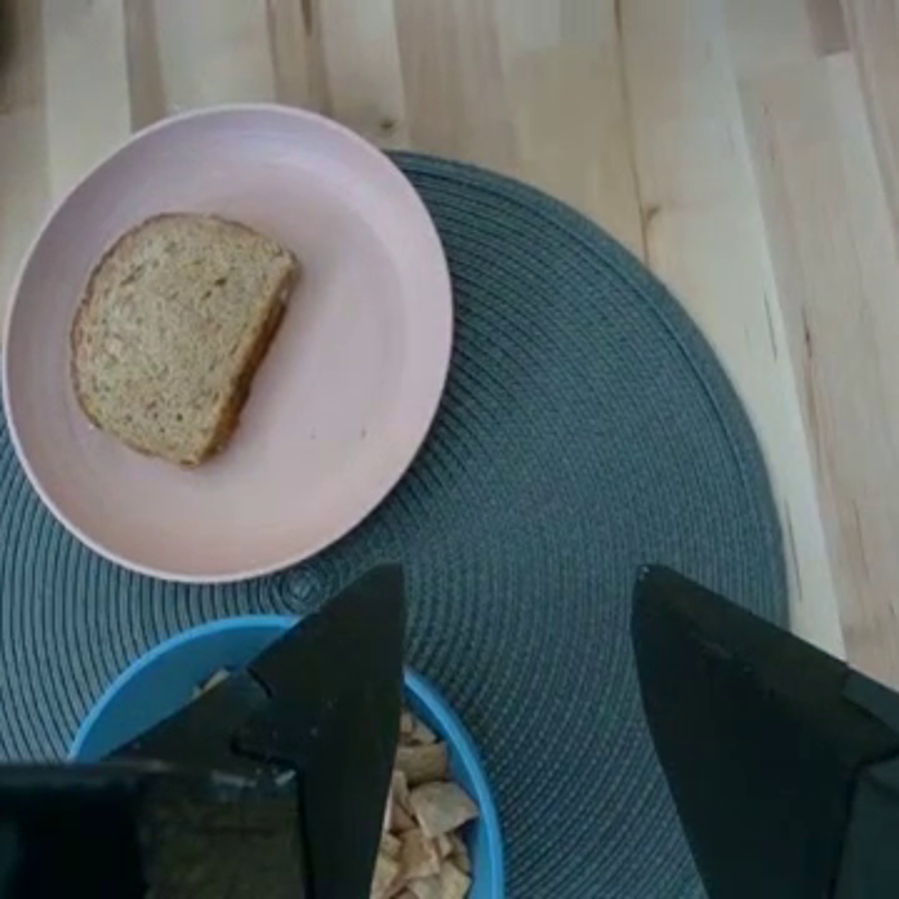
Between the pink plate @ (225, 520) and the blue bowl @ (153, 687), the one farther from the gripper's fingertips is the pink plate.
Sideways direction for the toast slice to reach alignment with the gripper, in image terms: right.
Toward the toast slice, the blue bowl @ (153, 687) must move in the image in this vertical direction: up.
